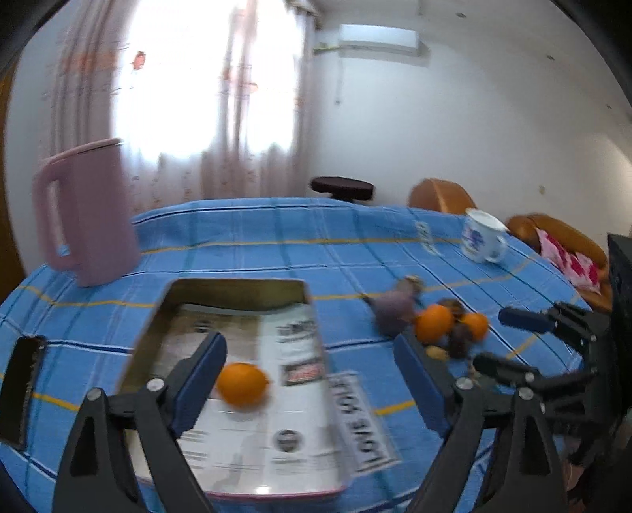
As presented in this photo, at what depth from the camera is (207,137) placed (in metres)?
1.143

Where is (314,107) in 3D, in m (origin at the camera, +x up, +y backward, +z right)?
(1.776, -2.199, 0.057)

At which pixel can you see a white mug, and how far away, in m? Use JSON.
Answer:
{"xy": [482, 241], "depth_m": 0.420}

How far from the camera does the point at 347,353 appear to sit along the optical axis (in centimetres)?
22.4

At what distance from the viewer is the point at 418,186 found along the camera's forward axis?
1769 millimetres

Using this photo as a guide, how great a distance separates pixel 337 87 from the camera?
204.0 cm

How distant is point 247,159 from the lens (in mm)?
1551

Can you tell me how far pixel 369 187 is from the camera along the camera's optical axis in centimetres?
206.8

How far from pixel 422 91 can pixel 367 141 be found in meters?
0.879

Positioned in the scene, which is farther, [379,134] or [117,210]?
[379,134]

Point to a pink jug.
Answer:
[85,213]

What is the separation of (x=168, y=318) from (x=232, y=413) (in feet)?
0.403

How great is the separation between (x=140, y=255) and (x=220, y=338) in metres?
0.361

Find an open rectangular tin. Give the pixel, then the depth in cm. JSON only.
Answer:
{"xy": [237, 285], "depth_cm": 24.3}

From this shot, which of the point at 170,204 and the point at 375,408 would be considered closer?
the point at 375,408

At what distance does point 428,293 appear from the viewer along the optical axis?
324 mm

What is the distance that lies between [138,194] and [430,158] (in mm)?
2533

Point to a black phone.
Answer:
[22,387]

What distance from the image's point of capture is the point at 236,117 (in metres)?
1.255

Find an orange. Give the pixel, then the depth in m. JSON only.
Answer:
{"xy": [242, 384], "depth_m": 0.157}

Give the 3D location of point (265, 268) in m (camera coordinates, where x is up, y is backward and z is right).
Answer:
(0.002, -0.353, -0.064)

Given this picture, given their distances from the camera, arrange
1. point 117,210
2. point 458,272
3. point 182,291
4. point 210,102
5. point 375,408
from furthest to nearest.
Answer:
1. point 210,102
2. point 458,272
3. point 117,210
4. point 182,291
5. point 375,408
